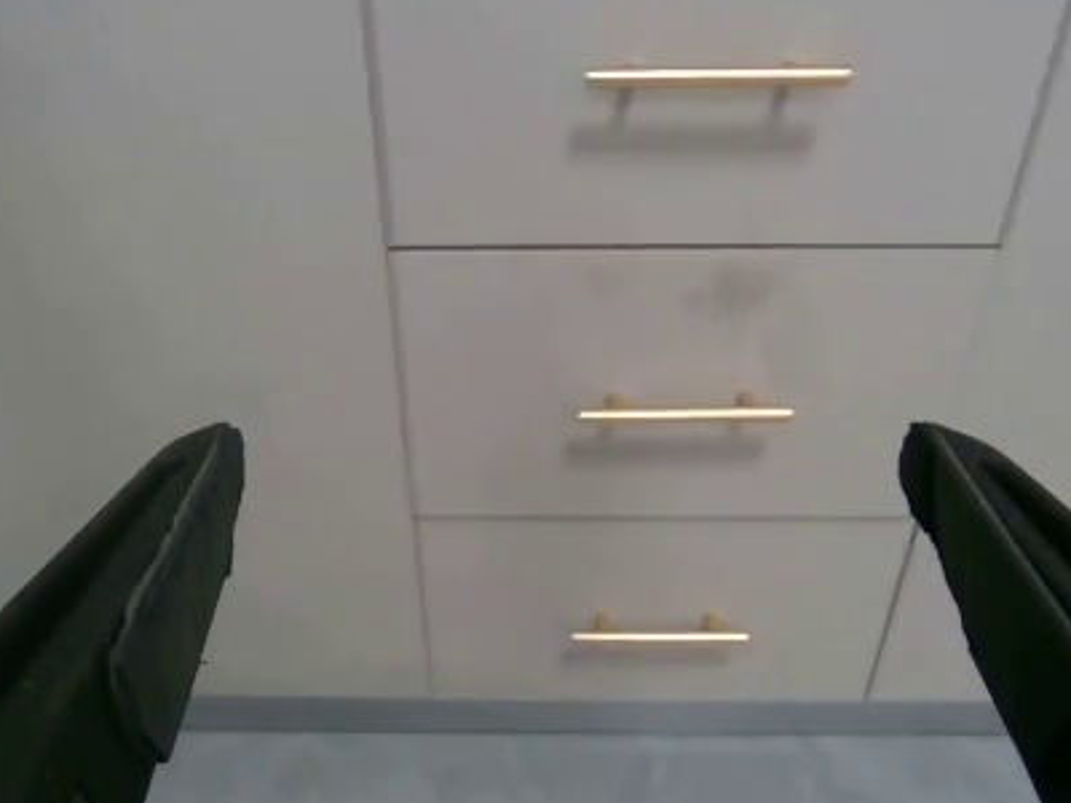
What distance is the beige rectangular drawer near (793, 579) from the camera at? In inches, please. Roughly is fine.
The beige rectangular drawer near (793, 579) lies at roughly 29 inches from the camera.
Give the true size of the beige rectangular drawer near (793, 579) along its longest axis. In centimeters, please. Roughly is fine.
Measured end to end, the beige rectangular drawer near (793, 579) is approximately 39 centimeters.
